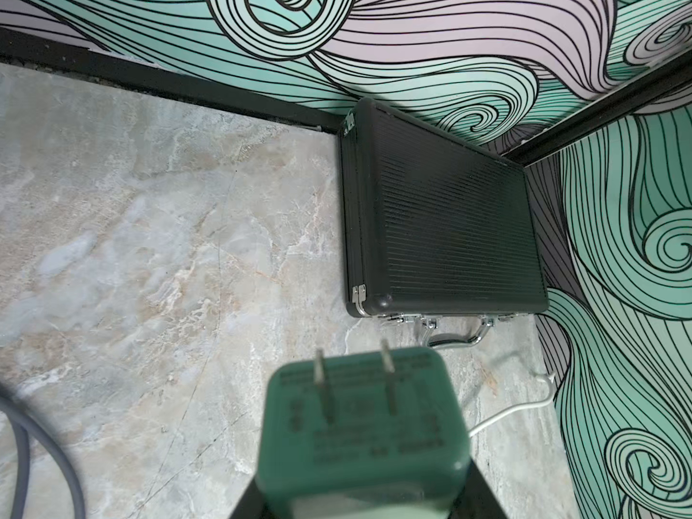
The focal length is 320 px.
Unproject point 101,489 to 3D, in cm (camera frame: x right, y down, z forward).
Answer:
(-15.6, 13.8, 21.5)

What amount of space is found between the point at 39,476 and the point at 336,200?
294mm

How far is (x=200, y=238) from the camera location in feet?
0.92

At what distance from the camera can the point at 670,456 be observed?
1.378 ft

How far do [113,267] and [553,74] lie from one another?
1.717 feet

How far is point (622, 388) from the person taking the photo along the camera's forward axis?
0.47 m

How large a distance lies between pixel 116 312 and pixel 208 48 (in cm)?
22.4

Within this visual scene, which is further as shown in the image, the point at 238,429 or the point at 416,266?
the point at 416,266

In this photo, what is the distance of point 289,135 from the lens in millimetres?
345

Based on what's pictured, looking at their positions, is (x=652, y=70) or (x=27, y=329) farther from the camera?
(x=652, y=70)

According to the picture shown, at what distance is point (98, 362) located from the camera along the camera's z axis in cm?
23.0

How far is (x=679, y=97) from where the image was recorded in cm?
40.2

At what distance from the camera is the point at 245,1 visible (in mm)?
271

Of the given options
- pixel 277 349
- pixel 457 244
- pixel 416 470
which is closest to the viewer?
pixel 416 470

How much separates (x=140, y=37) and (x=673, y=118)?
0.62m

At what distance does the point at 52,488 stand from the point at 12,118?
0.746 ft

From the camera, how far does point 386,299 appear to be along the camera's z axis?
286 mm

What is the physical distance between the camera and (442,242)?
0.34 m

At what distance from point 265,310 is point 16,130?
0.675 feet

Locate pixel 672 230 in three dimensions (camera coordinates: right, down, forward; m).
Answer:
(0.448, -0.038, 0.413)

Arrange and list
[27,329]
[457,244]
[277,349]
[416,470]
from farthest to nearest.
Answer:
[457,244]
[277,349]
[27,329]
[416,470]

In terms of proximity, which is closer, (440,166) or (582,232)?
(440,166)

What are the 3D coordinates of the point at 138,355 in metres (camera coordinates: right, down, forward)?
(-0.148, 0.065, 0.242)
